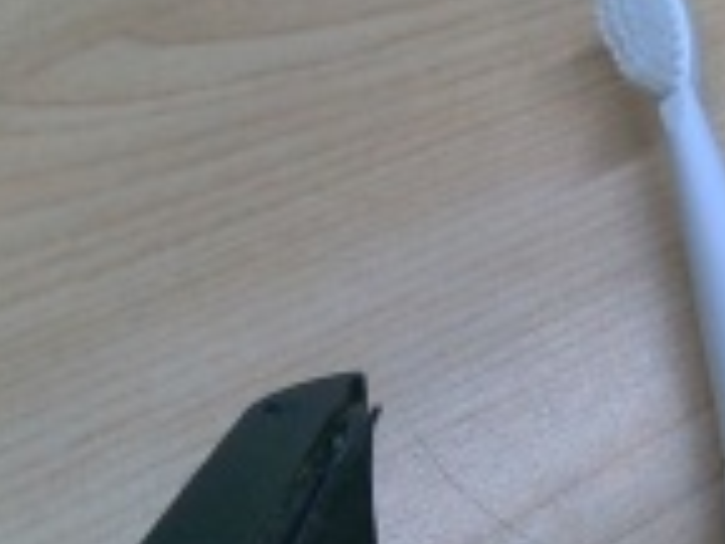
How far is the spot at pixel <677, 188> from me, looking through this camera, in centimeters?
16.5 cm.
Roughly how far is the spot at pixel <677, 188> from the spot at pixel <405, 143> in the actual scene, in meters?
0.046 m.
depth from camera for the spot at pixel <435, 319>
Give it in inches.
6.8 in.
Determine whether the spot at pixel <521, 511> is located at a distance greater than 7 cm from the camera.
Yes.
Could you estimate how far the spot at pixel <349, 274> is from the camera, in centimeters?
17.7 cm.
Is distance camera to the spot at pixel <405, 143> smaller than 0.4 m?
Yes.
